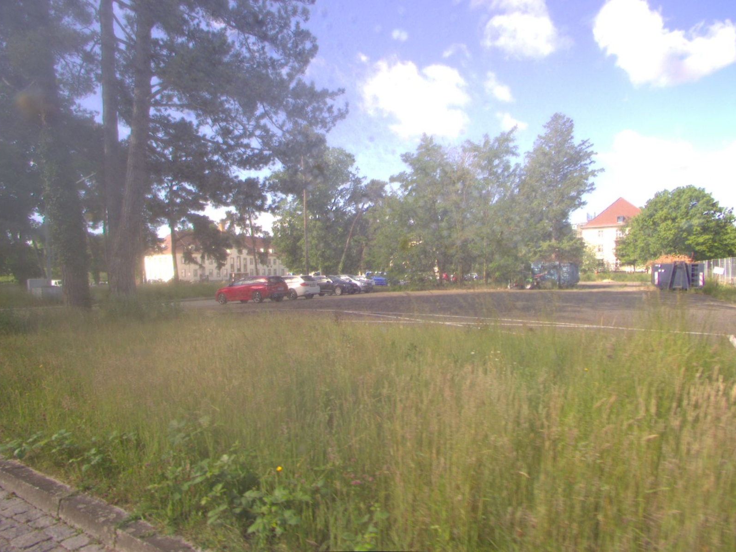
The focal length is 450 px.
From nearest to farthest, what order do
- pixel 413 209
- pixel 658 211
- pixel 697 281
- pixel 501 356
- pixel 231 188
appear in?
pixel 501 356 < pixel 231 188 < pixel 697 281 < pixel 413 209 < pixel 658 211

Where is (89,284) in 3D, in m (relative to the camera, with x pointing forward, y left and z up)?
(14.17, 8.69, -0.26)

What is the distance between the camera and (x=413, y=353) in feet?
16.5

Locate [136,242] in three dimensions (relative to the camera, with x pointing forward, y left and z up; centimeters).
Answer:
(1435, 732, 101)

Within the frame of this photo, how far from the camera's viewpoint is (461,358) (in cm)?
514

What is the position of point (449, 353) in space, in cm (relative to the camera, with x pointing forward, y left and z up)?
(580, -105, -97)

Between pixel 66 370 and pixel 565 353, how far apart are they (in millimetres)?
6371

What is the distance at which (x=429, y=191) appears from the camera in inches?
1161

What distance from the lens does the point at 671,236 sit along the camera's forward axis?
63804 millimetres

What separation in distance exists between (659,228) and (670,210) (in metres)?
2.76

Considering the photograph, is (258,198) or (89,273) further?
(258,198)

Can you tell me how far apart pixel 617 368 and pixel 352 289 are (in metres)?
26.7

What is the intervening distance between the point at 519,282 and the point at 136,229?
25.0 meters

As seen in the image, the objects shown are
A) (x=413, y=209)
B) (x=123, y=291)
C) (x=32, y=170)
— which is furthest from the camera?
(x=32, y=170)

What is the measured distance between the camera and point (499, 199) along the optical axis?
1095 inches

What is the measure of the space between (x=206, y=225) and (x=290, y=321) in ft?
131

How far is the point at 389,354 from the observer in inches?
228

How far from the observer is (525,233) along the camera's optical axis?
96.6 ft

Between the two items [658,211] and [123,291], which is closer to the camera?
[123,291]

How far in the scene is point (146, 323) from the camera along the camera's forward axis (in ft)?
34.6

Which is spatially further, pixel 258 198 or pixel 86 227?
pixel 258 198

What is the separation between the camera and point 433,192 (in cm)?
3178

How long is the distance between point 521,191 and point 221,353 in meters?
26.8
